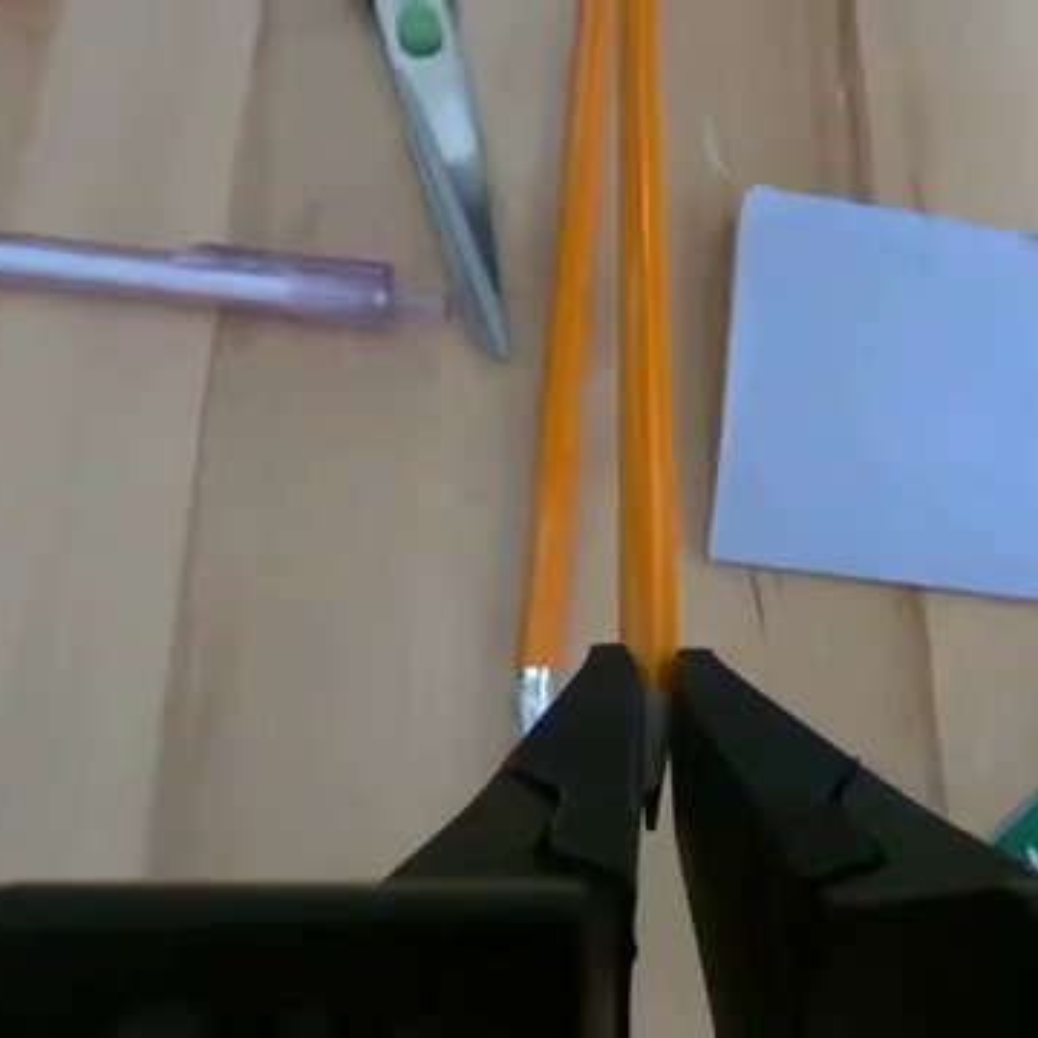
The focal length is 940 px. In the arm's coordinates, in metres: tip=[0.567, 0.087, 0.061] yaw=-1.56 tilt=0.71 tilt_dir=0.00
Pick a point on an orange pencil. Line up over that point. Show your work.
Orange pencil: at (557, 451)
Where the gripper would land: (629, 750)
Error right in the image ≈ -0.013 m
Error up in the image ≈ 0.056 m
Image right, in the arm's axes = (cos(yaw), sin(yaw)) = (cos(-1.56), sin(-1.56)) = (0.011, -1.000)
Image up, in the arm's axes = (-sin(yaw), cos(yaw)) = (1.000, 0.011)
Move = error right × image right + error up × image up = -0.013 × (0.011, -1.000) + 0.056 × (1.000, 0.011) = (0.056, 0.014) m
New position = tip + move = (0.567, 0.087) + (0.056, 0.014) = (0.623, 0.101) m
Length of the move = √(0.056² + 0.014²) = 0.058 m
Lined up to begin with (within 0.02 m)? 0.058 ≥ 0.02, so no
